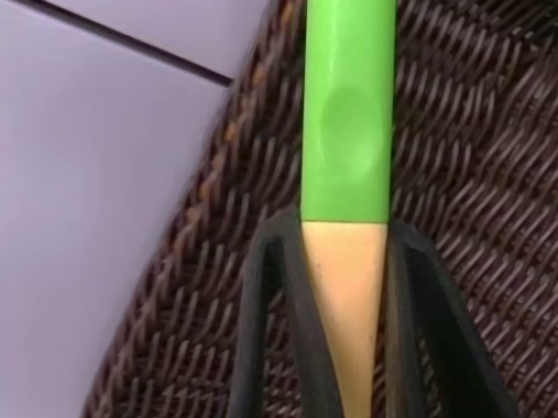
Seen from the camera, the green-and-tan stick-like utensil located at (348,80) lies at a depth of 124 mm.
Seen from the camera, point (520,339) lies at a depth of 247 mm.
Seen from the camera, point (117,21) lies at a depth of 210 mm.
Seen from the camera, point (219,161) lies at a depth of 235 mm.
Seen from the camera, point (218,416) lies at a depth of 282 mm.
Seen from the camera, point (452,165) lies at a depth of 273 mm.
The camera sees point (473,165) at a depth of 276 mm.
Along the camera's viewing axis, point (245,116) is 230 mm out.
